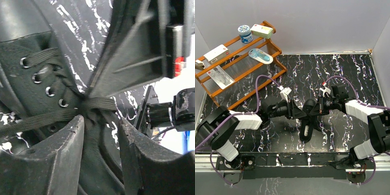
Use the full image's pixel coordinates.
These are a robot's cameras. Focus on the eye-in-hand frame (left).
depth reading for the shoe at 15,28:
14.0 cm
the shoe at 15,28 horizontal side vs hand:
Left
